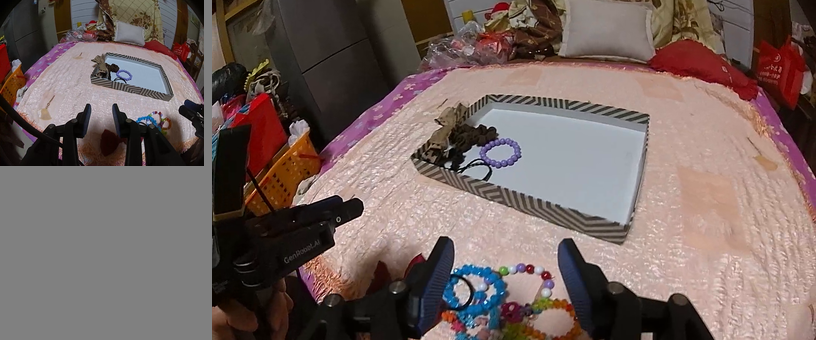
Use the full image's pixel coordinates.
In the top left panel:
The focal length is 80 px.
The distance between the lens and the surface at 123,136 is 6.1cm.
The distance between the lens and the surface at 167,92 is 25.0cm.
The distance between the lens and the dark red pouch at 108,141 is 15.8cm.
The distance between the lens and the surface at 151,32 is 74.5cm.
The distance between the lens and the surface at 138,47 is 63.1cm.
The distance between the lens and the surface at 72,124 is 7.1cm.
Along the camera's viewing axis, the surface at 137,42 is 79.3cm out.
